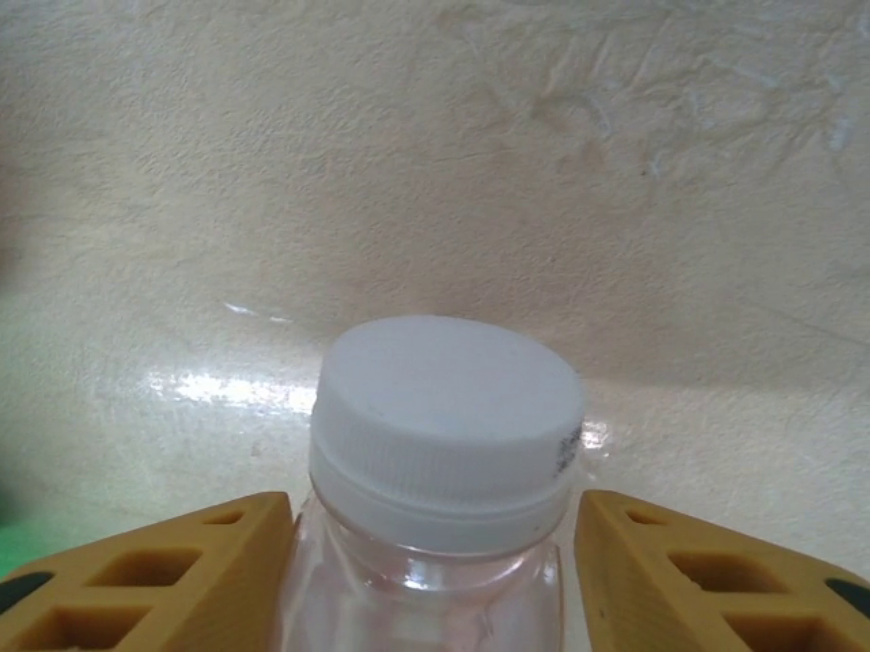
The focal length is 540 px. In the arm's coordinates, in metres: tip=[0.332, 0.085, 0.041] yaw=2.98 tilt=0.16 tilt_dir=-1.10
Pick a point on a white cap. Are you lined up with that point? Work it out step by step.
White cap: pixel (445, 417)
Where the gripper would land: (448, 426)
Gap right in the picture ~ 0.002 m
Gap up in the picture ~ 0.025 m
Picture right, in the arm's axes = (cos(yaw), sin(yaw)) = (cos(2.98), sin(2.98)) = (-0.987, 0.161)
Picture up, in the arm's axes = (-sin(yaw), cos(yaw)) = (-0.161, -0.987)
Move = gap right * picture right + gap up * picture up = 0.002 * (-0.987, 0.161) + 0.025 * (-0.161, -0.987) = (-0.006, -0.024) m
Target = tip + move = (0.332, 0.085) + (-0.006, -0.024) = (0.326, 0.061) m
Length of the move = sqrt((-0.006)**2 + (-0.024)**2) = 0.025 m
Lined up (within 0.02 m)? 0.025 >= 0.02, so no
